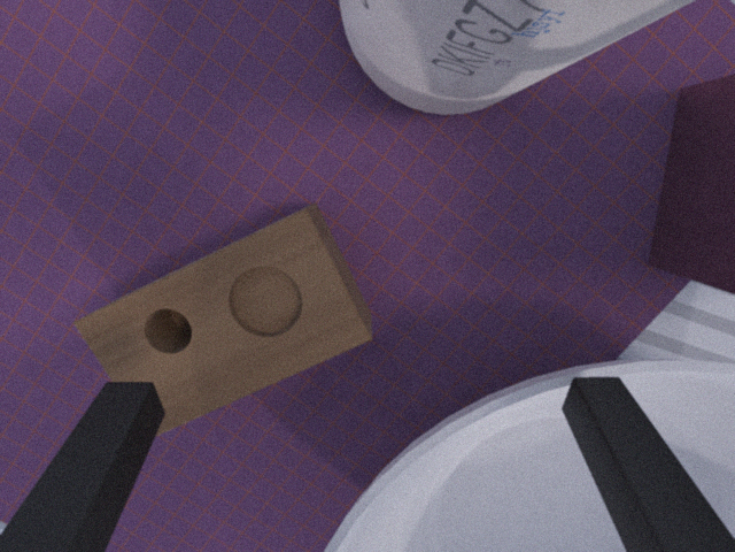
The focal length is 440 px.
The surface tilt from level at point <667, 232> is 90 deg.
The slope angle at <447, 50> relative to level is 90 deg.
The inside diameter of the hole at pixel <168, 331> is 0.6 in.
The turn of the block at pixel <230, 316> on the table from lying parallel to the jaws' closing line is 25 deg.
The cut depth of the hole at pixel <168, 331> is 0.7 in.
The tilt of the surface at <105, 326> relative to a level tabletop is 0 deg.
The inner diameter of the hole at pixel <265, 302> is 0.8 in.
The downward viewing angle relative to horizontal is 77 deg.
